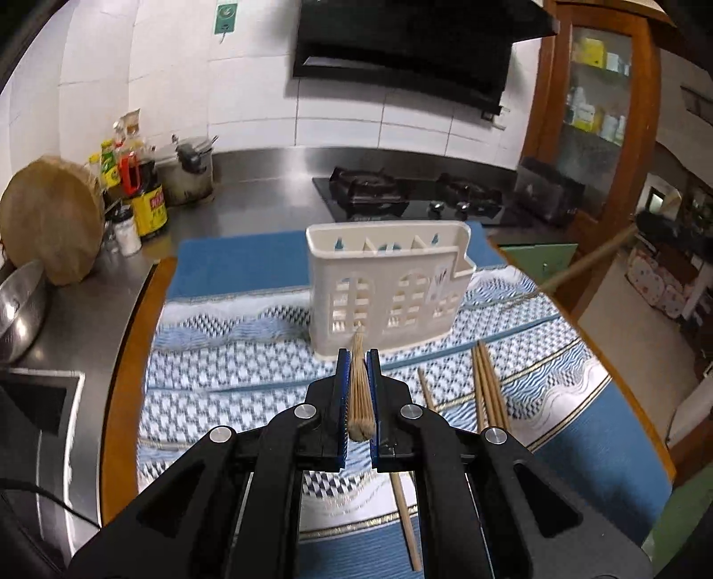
Comparing how far the point at (x=563, y=406) and the point at (x=154, y=187) are from the camera, the farther is the point at (x=154, y=187).
By my estimate, the point at (x=395, y=324) is 30.7 centimeters from the camera.
Straight-line distance, the point at (x=154, y=187) to the point at (x=563, y=406): 89.8 centimeters.
A straight line from the point at (x=545, y=210) to the point at (x=294, y=283) would be 104.4 centimeters long.
The real-world distance between the point at (x=502, y=172) and the point at (x=395, y=324) is approximately 130.6 centimeters.
The z-distance from the camera to the point at (x=502, y=172) is 120.0 centimeters.
Of the point at (x=391, y=271) and the point at (x=545, y=210), the one nearer the lens is the point at (x=391, y=271).
The range from the camera to the point at (x=294, y=283) is 42.5 centimeters.
